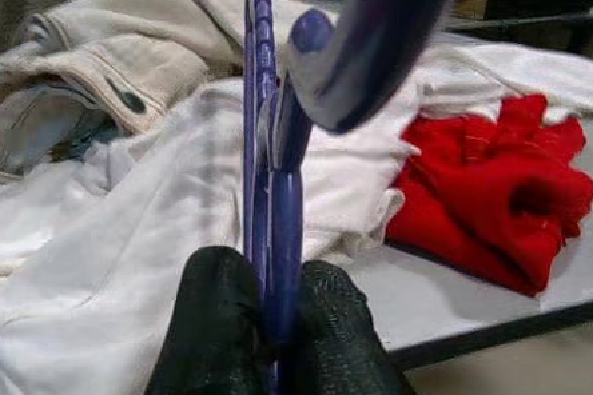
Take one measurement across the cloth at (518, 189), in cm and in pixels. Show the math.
Real size: about 10.6 cm
Endpoints: (421, 150), (583, 215)
Size in pixels = sqrt((583 - 421)^2 + (215 - 150)^2) = 175 px
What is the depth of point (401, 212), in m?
0.32
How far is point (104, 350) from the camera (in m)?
0.21
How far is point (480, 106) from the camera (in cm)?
42.4
